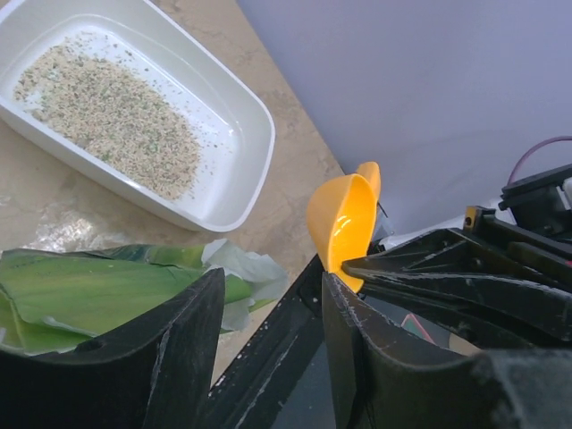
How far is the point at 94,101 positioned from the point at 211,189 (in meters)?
0.206

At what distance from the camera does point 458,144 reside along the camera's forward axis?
0.731 metres

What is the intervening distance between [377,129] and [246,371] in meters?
0.583

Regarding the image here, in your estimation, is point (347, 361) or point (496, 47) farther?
point (496, 47)

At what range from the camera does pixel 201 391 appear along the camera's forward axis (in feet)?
0.343

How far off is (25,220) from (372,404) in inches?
18.15

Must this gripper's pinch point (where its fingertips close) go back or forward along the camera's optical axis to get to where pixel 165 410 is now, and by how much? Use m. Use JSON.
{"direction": "back", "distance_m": 0.074}

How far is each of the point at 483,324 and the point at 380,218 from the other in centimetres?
71.7

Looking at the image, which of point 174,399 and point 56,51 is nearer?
point 174,399

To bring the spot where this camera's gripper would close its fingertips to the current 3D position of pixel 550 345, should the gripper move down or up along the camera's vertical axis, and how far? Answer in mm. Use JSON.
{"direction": "down", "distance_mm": 37}

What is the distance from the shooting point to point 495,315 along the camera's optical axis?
0.599 feet

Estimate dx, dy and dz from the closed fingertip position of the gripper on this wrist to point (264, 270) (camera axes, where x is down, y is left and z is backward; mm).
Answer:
(24, 17, -171)

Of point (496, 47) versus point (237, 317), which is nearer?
point (237, 317)

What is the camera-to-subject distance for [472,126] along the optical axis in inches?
27.50

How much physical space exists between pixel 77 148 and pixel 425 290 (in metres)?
0.375

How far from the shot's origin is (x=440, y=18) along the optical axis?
63.3cm

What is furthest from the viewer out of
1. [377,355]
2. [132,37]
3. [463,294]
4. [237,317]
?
[132,37]

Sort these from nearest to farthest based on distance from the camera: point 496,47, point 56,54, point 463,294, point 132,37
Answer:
point 463,294, point 56,54, point 132,37, point 496,47

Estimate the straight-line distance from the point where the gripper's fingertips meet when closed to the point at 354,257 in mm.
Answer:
108

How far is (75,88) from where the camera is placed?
0.468 metres

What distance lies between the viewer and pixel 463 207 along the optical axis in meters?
0.795

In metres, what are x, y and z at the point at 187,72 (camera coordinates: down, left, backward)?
(-0.241, 0.174, -0.577)

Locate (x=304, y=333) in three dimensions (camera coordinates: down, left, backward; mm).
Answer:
(205, -22, -613)

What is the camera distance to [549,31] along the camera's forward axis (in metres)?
0.567

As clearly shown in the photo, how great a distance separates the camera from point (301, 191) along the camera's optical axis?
0.733m

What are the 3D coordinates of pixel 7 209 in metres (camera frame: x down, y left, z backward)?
(-0.009, 0.318, -0.385)

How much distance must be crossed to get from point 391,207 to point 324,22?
45.8cm
